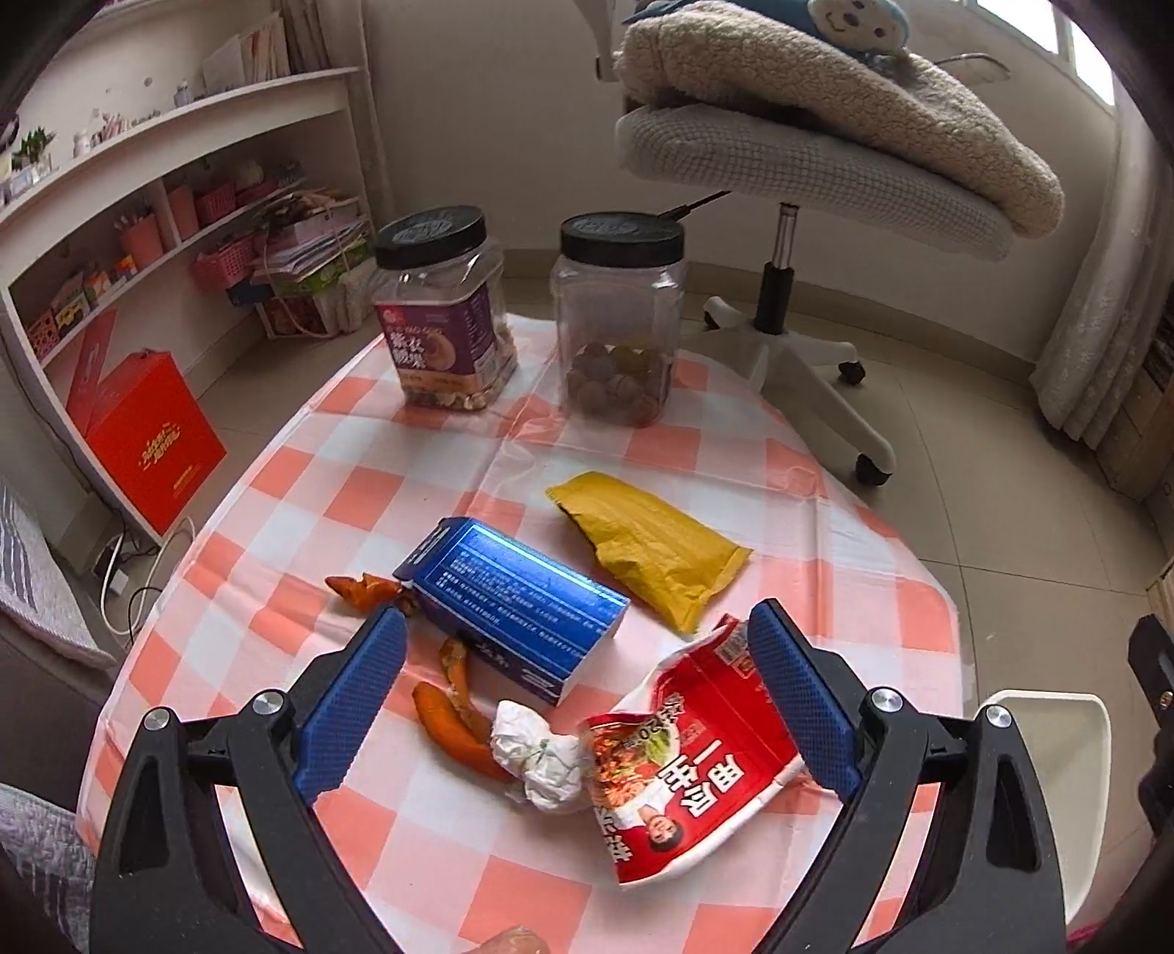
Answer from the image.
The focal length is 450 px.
**Treating the picture as a map oriented with south at the top, which is further south: the yellow padded envelope or the red noodle wrapper?**
the yellow padded envelope

**If this scene were split into depth-ordered layers for compositing, would the layer for the crumpled white paper ball sit above the layer for the yellow padded envelope?**
yes

